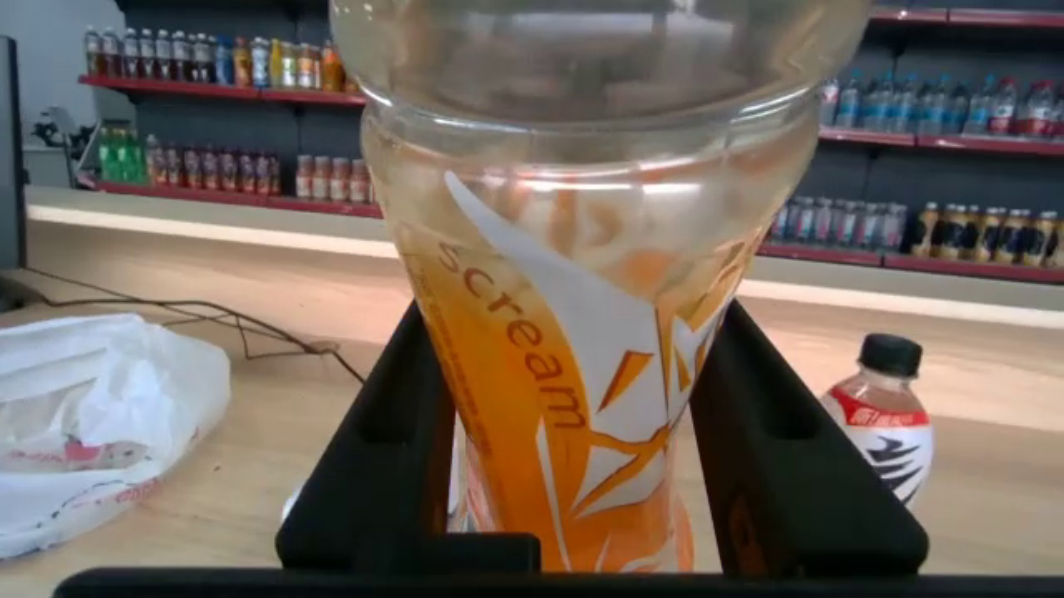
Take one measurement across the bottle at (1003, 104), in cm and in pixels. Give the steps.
Physical span ≈ 18.4 cm
Opposite edges: (999, 133), (1007, 79)
Span in the image = √((1007 − 999)² + (133 − 79)²) = 55 px
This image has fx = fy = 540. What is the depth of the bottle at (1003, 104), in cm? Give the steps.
Distance from the camera = focal length × physical span ÷ span in the image = 540 × 18.4 ÷ 55 = 180.7 cm
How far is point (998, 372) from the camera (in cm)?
63.5
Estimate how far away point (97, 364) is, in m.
0.569
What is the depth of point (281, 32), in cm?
220.0
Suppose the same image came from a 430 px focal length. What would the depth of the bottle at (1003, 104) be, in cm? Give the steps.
Distance from the camera = focal length × physical span ÷ span in the image = 430 × 18.4 ÷ 55 = 143.9 cm
